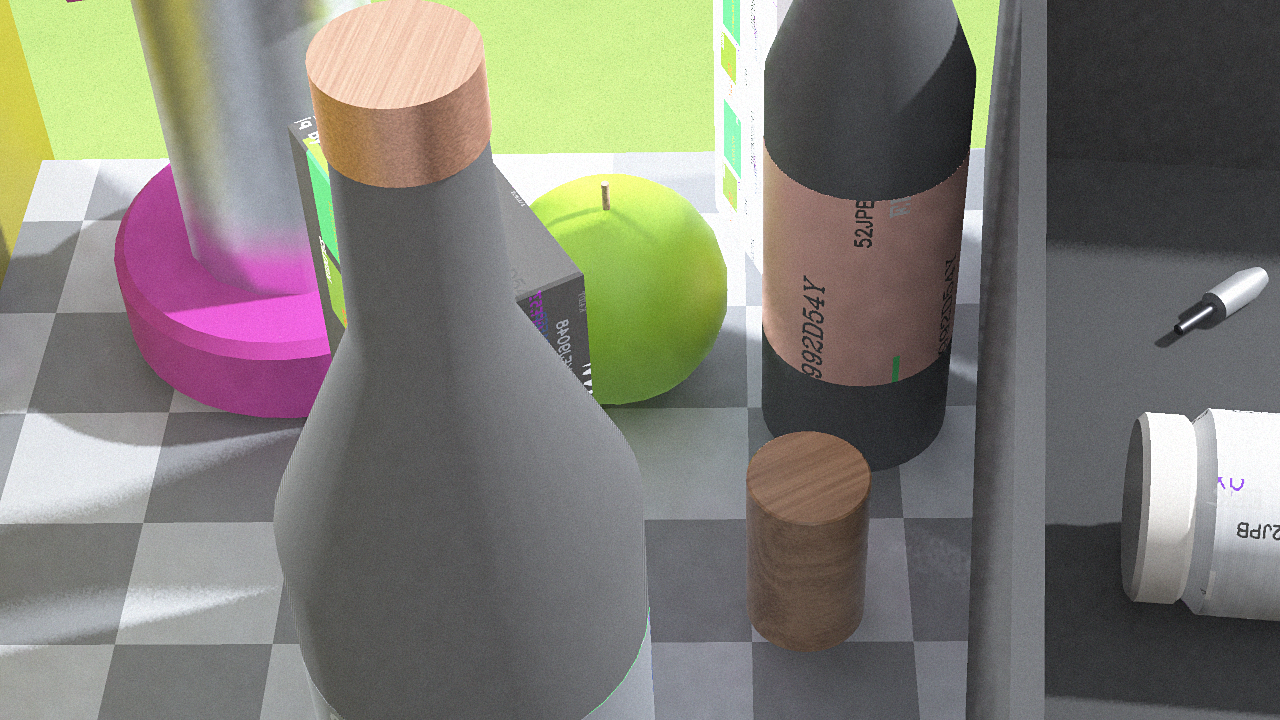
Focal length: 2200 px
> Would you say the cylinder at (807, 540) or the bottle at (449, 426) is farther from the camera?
the cylinder
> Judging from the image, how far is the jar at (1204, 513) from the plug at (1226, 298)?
13.8 cm
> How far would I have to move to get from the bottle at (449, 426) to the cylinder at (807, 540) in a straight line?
22.6 cm
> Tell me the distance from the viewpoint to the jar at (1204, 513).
61.6 cm
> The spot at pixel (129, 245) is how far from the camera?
73.7 cm
